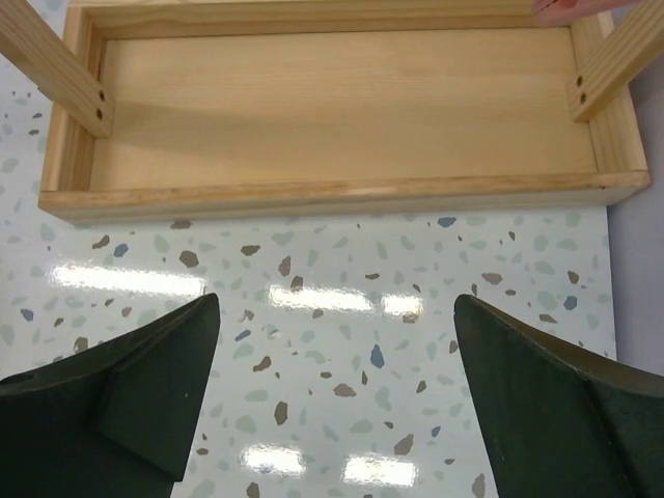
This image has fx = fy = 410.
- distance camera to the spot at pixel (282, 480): 363 mm
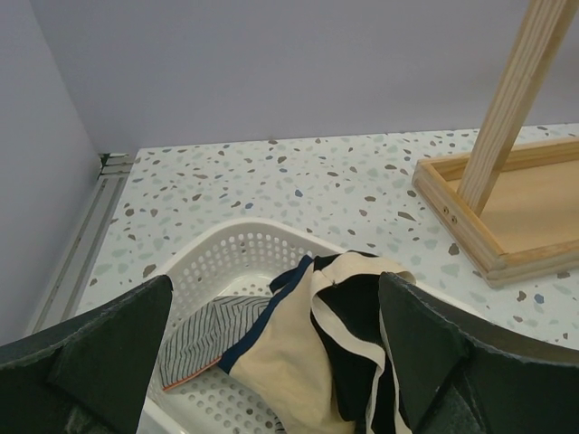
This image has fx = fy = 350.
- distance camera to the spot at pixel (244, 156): 701 mm
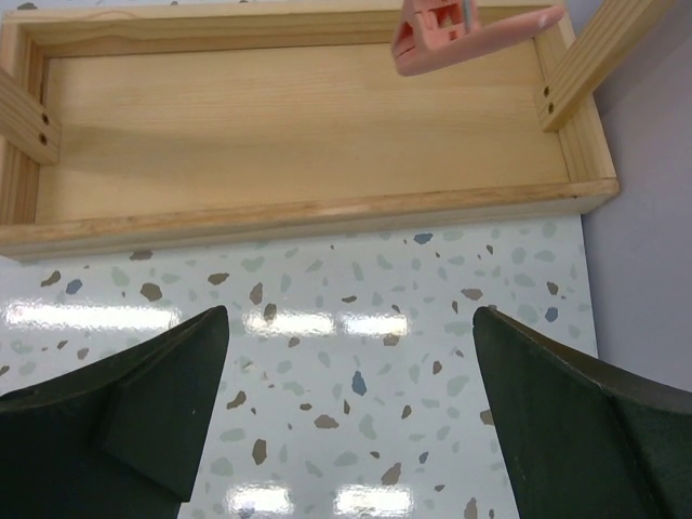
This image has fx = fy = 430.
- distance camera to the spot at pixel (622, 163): 400 mm
